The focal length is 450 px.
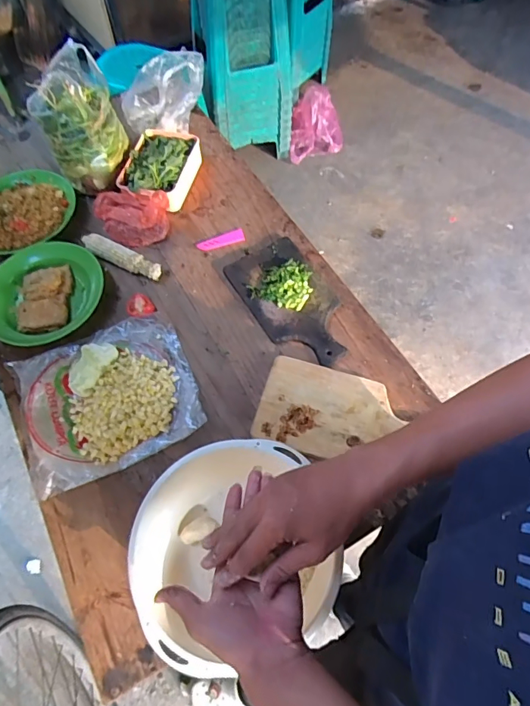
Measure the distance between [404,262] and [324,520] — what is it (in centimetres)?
152.7

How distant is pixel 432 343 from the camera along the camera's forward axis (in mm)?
1607

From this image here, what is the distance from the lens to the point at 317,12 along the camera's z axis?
1.914 m

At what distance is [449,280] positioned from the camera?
5.619 ft

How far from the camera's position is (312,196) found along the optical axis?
6.370 feet

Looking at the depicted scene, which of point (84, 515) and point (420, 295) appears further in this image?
point (420, 295)

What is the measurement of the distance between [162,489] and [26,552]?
1.049 metres

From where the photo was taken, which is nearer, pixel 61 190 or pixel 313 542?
pixel 313 542

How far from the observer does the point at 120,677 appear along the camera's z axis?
552 millimetres

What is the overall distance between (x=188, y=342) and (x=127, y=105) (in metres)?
0.564

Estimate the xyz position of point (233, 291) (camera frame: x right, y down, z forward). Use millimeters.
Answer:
(-55, -109, 796)

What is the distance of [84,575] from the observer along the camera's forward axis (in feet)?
1.996

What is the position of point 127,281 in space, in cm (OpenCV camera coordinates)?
(-25.4, -13.2, 82.6)

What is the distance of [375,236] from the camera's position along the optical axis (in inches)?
72.33

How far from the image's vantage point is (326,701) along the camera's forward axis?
0.357 meters

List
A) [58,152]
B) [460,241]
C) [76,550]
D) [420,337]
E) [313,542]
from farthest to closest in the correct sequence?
[460,241]
[420,337]
[58,152]
[76,550]
[313,542]

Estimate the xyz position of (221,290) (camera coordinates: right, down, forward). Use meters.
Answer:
(-0.077, -0.112, 0.802)

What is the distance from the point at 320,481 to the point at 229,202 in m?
0.661

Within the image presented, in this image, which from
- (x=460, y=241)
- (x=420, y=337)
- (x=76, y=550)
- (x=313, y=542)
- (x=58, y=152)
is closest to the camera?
(x=313, y=542)

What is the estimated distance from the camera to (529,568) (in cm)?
22.9

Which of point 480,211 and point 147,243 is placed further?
point 480,211

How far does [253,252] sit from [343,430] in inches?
14.46

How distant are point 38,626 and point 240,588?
0.841 metres
